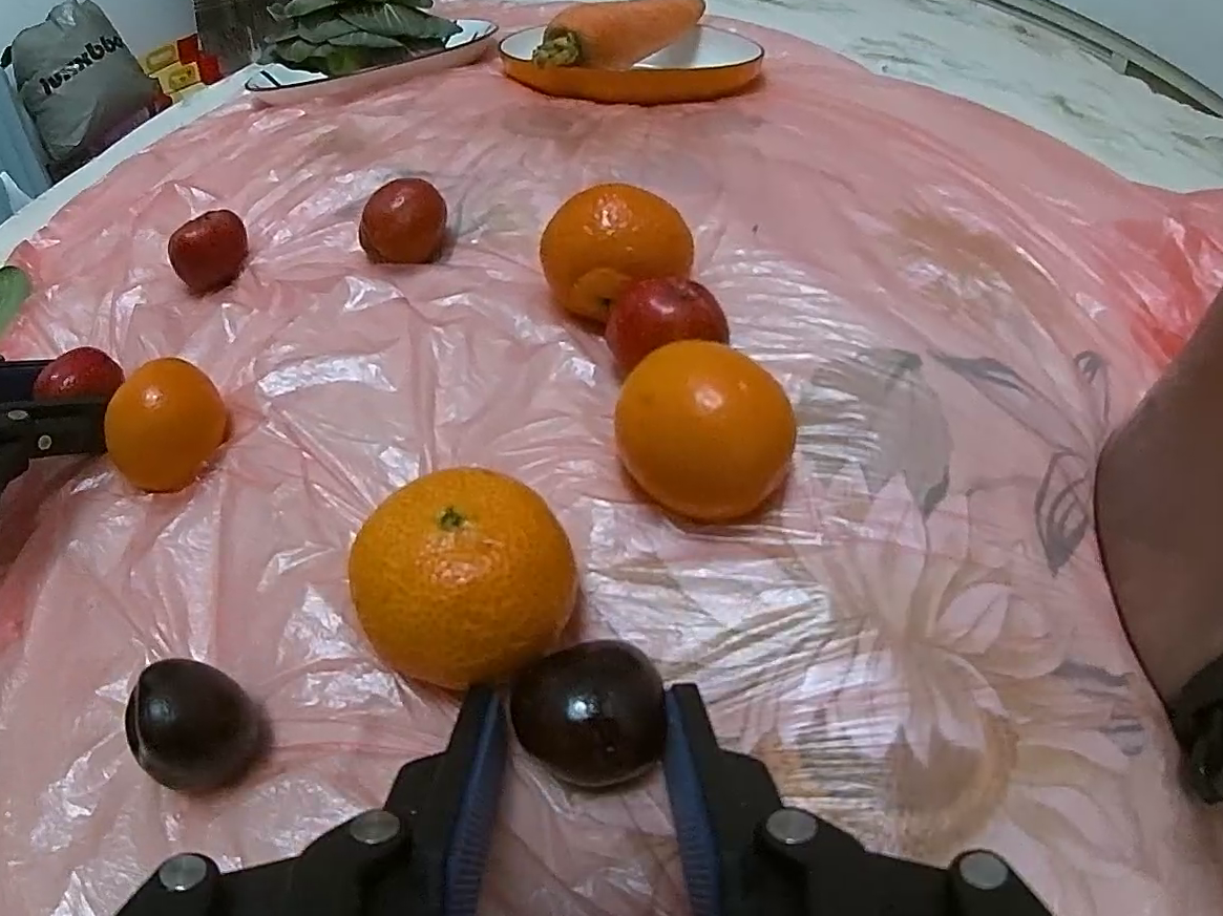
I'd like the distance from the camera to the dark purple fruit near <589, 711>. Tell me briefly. About 103 mm from the camera.
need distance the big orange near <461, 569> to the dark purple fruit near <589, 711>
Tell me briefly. 32 mm
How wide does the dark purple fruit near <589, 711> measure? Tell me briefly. Close to 26 mm.
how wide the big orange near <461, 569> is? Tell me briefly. 41 mm
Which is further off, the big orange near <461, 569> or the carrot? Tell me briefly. Farther: the carrot
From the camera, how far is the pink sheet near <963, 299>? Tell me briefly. Close to 189 mm.
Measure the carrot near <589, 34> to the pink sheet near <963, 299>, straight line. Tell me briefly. That's roughly 254 mm.
